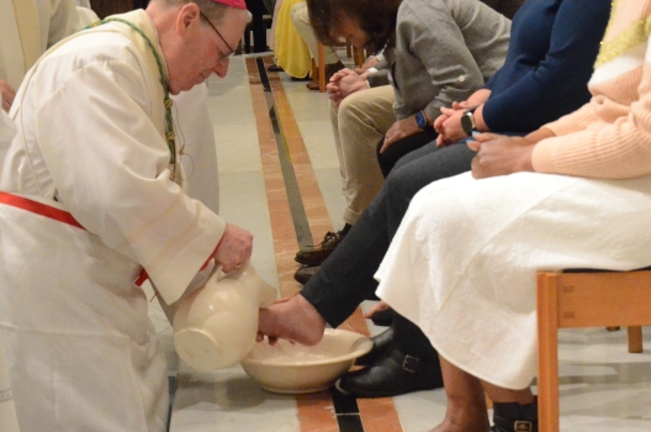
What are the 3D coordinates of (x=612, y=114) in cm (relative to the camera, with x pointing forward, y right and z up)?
(241, 59, 21)

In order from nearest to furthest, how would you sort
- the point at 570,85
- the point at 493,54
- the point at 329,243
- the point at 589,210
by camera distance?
the point at 589,210
the point at 570,85
the point at 493,54
the point at 329,243

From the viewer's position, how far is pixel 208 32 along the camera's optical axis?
298 centimetres

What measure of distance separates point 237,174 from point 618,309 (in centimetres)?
391

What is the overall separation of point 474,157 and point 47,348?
114 cm

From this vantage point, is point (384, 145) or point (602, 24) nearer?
point (602, 24)

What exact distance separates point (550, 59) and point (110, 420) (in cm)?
139

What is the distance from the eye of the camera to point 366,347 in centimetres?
326

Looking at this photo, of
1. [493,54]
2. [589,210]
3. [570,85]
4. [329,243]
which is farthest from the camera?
[329,243]

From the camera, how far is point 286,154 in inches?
257

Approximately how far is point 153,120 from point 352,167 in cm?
145

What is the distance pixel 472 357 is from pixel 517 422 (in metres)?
0.20

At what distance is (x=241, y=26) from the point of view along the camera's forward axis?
9.68 ft

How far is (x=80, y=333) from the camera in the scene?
2.90 metres

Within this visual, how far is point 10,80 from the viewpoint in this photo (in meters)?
3.71

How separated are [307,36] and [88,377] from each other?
20.1 ft

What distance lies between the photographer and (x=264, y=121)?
7794 millimetres

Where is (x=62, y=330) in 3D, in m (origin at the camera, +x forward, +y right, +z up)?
(2.89, -0.65, -0.28)

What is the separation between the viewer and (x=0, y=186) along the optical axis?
295cm

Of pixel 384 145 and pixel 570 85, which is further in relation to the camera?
pixel 384 145

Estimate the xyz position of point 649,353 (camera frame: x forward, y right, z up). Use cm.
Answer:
(337, 94, -40)

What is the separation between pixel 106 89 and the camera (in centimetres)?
280
